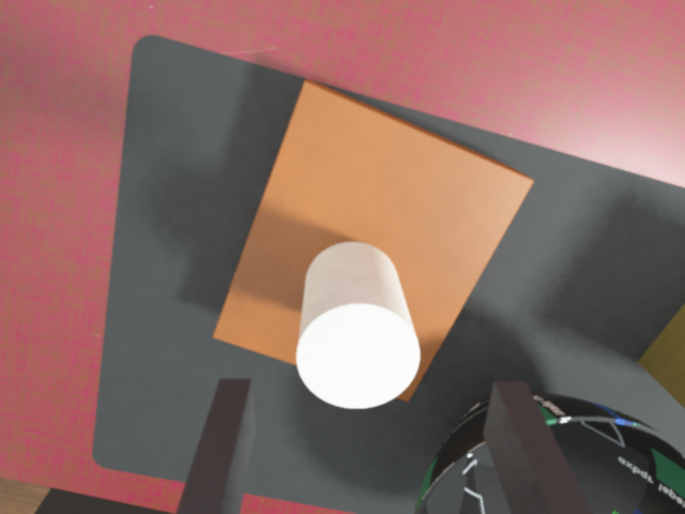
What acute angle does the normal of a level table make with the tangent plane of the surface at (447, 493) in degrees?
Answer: 34°
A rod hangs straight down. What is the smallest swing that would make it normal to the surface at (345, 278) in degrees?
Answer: 90°
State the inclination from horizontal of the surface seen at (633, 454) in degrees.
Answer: 58°
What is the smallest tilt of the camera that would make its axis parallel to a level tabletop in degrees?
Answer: 68°
